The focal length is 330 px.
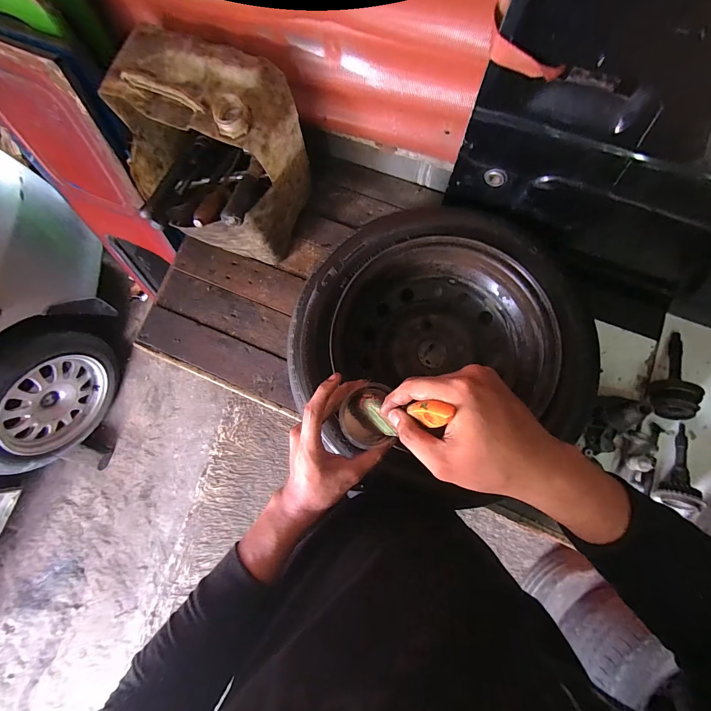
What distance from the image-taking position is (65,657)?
130.7 centimetres

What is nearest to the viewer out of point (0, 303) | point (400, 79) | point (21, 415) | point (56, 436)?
point (400, 79)

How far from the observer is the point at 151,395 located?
1.514m

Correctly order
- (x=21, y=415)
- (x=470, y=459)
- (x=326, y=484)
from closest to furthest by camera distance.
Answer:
(x=470, y=459)
(x=326, y=484)
(x=21, y=415)

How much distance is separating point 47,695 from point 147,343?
1605mm

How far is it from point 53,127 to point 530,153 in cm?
89.5

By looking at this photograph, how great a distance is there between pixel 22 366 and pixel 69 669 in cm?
119.8

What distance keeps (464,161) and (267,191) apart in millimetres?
349

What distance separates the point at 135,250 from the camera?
1.069 meters

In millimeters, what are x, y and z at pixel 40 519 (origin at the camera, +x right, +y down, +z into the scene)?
(-1368, 712, 1429)

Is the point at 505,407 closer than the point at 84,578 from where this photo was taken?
Yes

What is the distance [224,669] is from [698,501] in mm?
798

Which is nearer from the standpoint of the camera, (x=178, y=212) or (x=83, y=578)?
(x=178, y=212)

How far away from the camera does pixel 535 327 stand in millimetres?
576

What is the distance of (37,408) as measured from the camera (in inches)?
47.27

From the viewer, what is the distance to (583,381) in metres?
0.545

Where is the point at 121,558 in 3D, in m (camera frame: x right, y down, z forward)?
(-1.000, 0.864, 1.402)

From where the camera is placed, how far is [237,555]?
34.1 centimetres

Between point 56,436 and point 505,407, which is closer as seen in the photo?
point 505,407

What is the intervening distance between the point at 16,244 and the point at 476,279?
133.0cm

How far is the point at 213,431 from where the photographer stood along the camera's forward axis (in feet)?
4.700

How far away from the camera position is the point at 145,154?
0.645 m

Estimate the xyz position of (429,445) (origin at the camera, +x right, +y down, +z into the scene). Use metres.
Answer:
(0.056, 0.069, 0.251)
